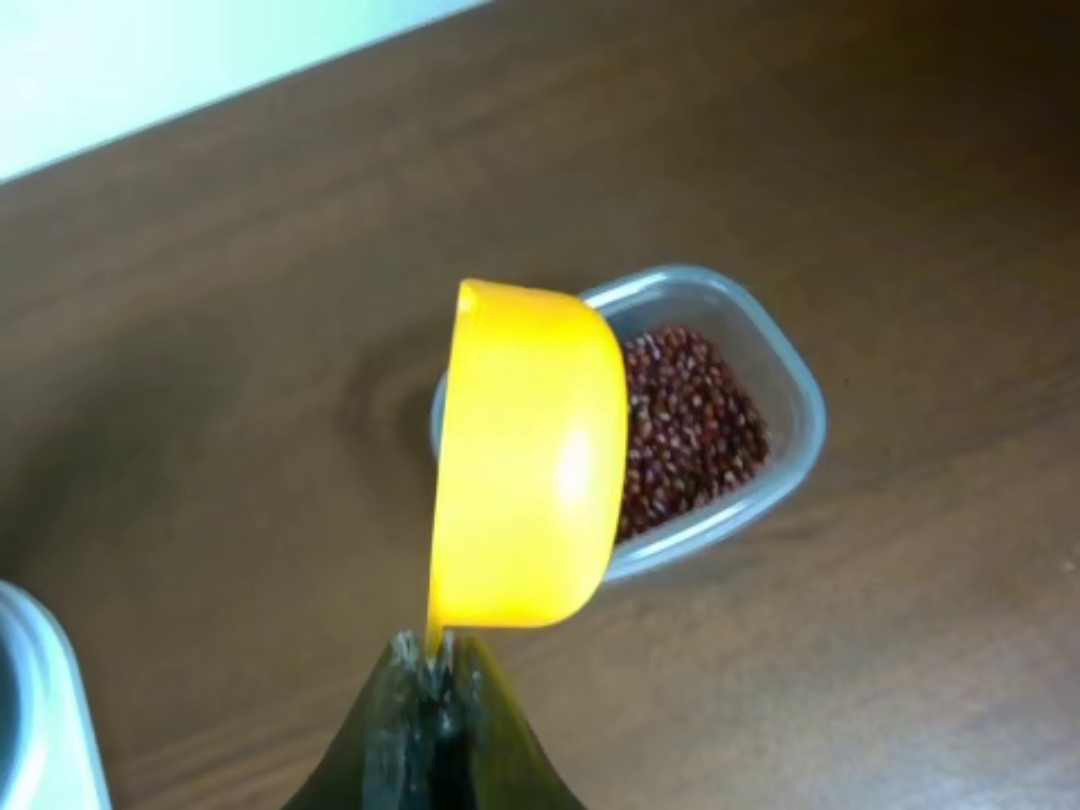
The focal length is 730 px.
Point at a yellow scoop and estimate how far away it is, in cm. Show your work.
Pixel: (534, 417)
Endpoints: (518, 627), (546, 290)
Size in pixels = sqrt((546 - 518)^2 + (627 - 290)^2) = 338 px
Physical size ≈ 4.7 cm
Distance = focal length * physical size / size in pixels = 730 * 4.7 / 338 = 10.2 cm
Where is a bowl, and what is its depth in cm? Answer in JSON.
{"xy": [673, 293], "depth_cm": 34.2}
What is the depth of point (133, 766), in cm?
33.9
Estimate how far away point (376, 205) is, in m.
0.462
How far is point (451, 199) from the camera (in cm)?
46.0
